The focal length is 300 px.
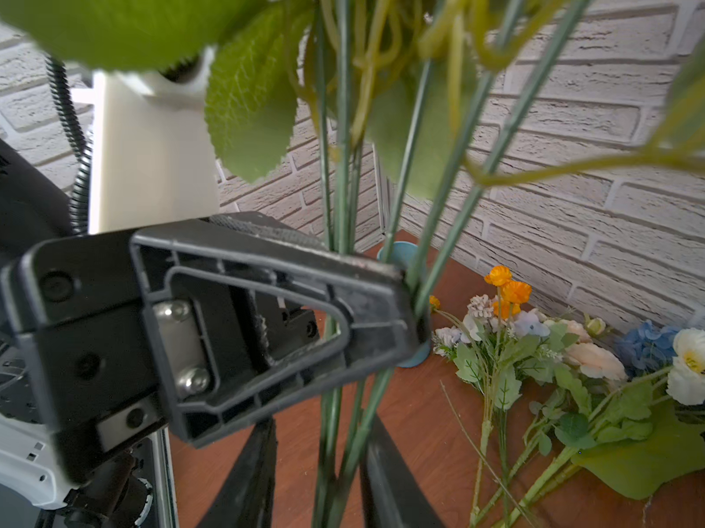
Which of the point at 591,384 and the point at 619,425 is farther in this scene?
the point at 591,384

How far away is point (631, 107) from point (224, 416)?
1.676 ft

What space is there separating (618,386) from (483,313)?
0.170 meters

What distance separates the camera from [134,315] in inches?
3.69

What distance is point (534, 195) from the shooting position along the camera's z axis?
51.7 cm

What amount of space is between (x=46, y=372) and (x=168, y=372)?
0.031 meters

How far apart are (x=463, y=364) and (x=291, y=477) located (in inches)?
12.26

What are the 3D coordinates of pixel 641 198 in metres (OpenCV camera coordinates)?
(0.363, -0.078, 0.419)

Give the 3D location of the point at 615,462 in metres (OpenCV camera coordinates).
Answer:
(0.296, 0.211, 0.378)

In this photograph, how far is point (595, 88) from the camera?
1.292 feet

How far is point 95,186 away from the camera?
0.095 m

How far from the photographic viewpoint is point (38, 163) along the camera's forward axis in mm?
423

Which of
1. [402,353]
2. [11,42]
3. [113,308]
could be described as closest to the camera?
[402,353]

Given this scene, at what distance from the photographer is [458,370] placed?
53.2 cm

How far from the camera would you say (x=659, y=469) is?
0.367 m

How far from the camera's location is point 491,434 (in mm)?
460

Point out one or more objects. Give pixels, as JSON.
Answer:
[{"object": "white poppy", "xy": [695, 359]}]
